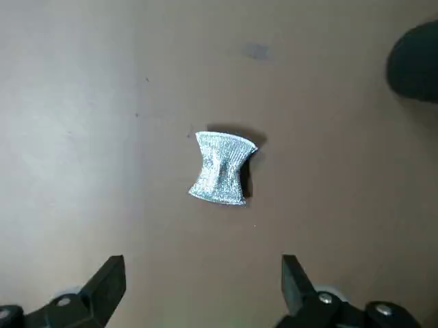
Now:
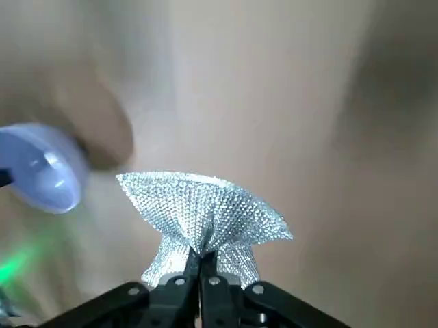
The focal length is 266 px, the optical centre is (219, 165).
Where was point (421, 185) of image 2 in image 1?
[184, 174]
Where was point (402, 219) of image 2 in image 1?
[183, 201]
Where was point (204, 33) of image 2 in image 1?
[21, 75]
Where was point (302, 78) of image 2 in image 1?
[92, 105]
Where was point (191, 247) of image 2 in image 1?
moved
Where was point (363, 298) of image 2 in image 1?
[182, 275]
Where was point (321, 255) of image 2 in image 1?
[141, 241]
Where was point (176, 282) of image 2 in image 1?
on the gripper
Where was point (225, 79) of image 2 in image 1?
[42, 107]
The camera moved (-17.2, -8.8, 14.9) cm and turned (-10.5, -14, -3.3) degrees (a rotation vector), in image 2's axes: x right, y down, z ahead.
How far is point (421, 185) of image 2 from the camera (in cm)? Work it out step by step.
Match in image 1: (184, 174)
Lens distortion: small
Corrected for the turn = (184, 174) rotated by (10.5, 14, 3.3) degrees = (250, 125)
Disparity in x = 250 - 421 = -171 px
Pixels from centre = 250 - 219 = 31 px
Depth = (focal length · move right - pixels from centre · move ahead) / disparity = (266 · (-17.2) - 31 · 14.9) / (-171) = (-4575.2 - 461.9) / (-171) = -5037.1 / (-171) = 29.5 cm
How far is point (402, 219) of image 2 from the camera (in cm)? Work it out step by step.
Match in image 1: (183, 201)
Lens distortion: small
Corrected for the turn = (183, 201) rotated by (10.5, 14, 3.3) degrees = (248, 152)
Disparity in x = 248 - 402 = -154 px
Pixels from centre = 248 - 219 = 29 px
Depth = (focal length · move right - pixels from centre · move ahead) / disparity = (266 · (-17.2) - 29 · 14.9) / (-154) = (-4575.2 - 432.1) / (-154) = -5007.3 / (-154) = 32.5 cm
